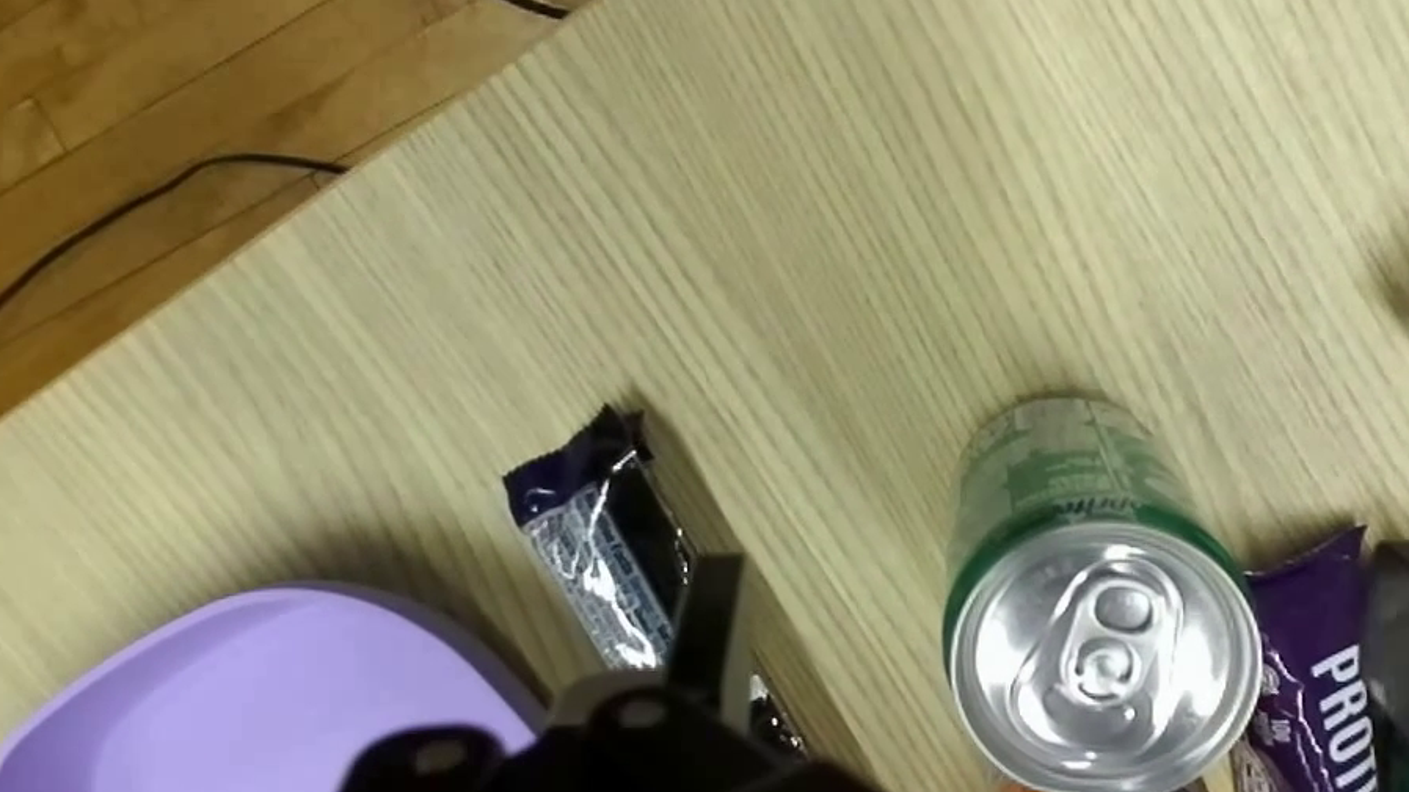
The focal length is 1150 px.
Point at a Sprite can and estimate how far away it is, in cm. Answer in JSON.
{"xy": [1100, 628], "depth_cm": 20.0}
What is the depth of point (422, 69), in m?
1.01
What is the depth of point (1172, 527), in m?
0.20
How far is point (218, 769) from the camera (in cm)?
35.0
